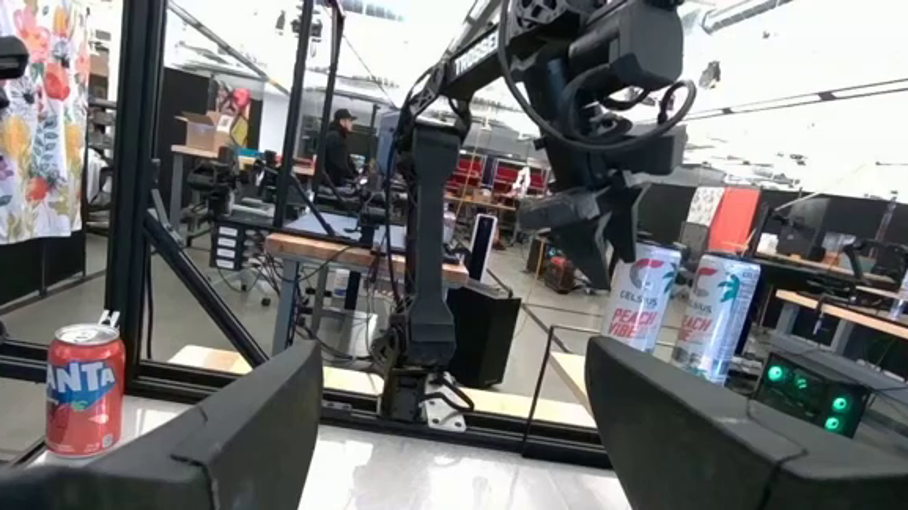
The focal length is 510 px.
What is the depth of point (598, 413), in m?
0.10
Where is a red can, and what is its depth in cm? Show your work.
Position in the image: (85, 384)
Edge pixels: (81, 455), (88, 324)
Size in pixels = √((88 − 81)² + (455 − 324)²) = 131 px
Actual size ≈ 12.4 cm
Depth = focal length × actual size / size in pixels = 510 × 12.4 / 131 = 48.3 cm
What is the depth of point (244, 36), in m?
4.38
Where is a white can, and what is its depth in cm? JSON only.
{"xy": [726, 282], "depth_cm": 53.0}
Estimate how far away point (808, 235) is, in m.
3.48
